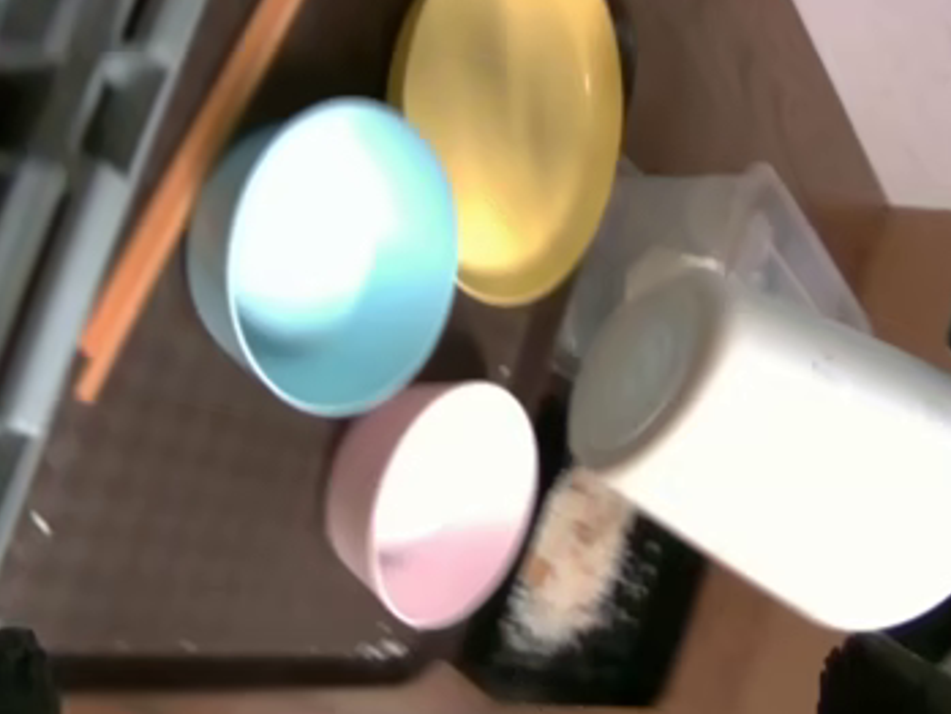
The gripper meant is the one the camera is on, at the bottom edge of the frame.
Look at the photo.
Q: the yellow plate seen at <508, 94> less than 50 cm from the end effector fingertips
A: yes
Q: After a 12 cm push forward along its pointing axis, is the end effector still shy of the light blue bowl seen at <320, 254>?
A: yes
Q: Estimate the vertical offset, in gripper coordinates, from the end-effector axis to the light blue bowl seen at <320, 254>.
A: It's 5.3 cm down in the gripper's frame.
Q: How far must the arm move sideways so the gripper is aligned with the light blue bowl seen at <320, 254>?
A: It's 4.6 cm to the left.
